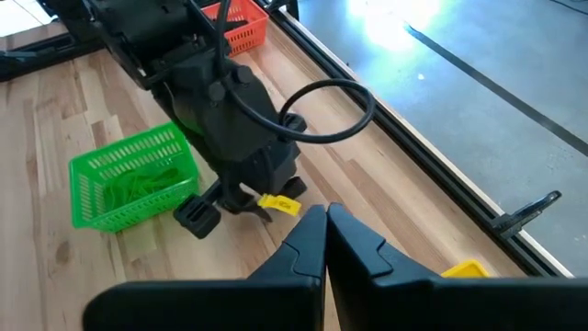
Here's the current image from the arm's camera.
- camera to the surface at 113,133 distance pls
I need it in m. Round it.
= 0.49
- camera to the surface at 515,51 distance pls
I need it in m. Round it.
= 1.88
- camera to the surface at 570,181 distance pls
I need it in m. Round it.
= 1.36
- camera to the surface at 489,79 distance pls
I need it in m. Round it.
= 1.75
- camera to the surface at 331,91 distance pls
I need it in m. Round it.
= 0.52
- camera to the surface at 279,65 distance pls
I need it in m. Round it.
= 0.57
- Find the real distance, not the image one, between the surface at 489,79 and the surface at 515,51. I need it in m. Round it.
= 0.36
